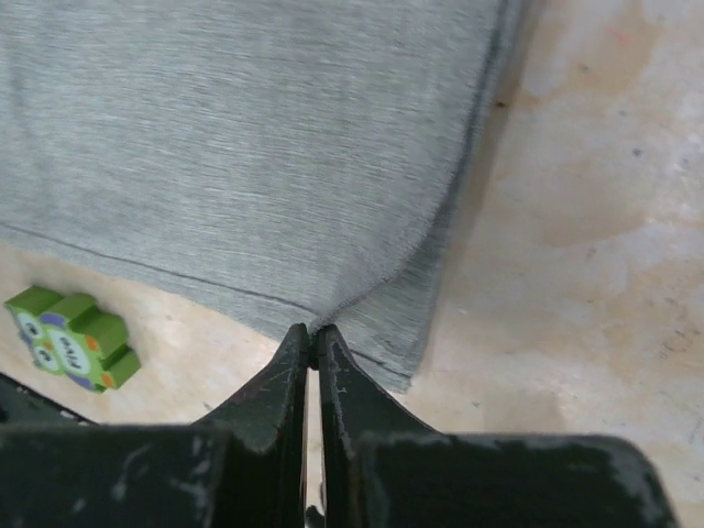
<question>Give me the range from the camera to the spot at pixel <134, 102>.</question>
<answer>Roughly 16.3 cm from the viewpoint.</answer>
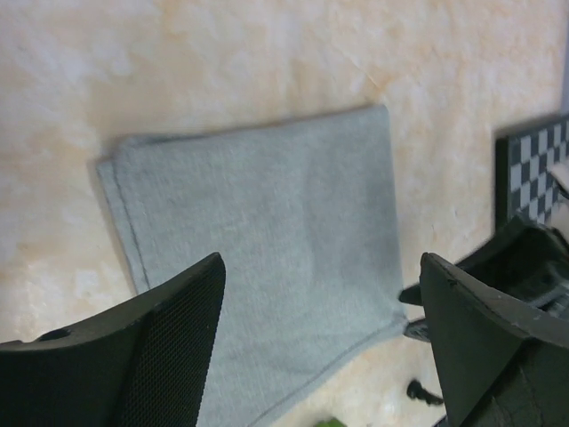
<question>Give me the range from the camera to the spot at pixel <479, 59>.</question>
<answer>Roughly 47.3 cm from the viewpoint.</answer>
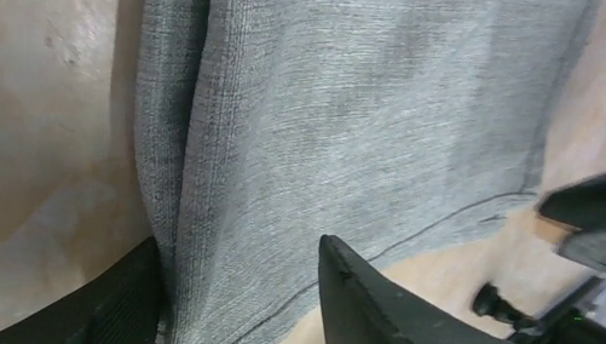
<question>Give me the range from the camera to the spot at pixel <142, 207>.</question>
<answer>Roughly 13.9 cm from the viewpoint.</answer>
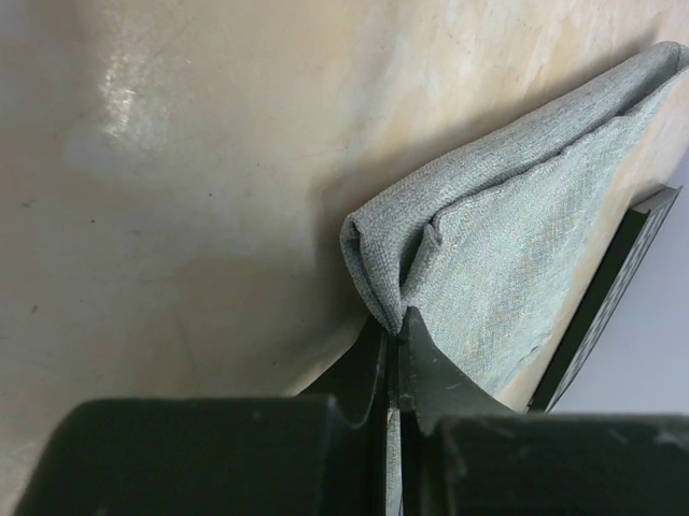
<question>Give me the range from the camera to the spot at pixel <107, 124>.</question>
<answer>Roughly 6.7 cm from the viewpoint.</answer>
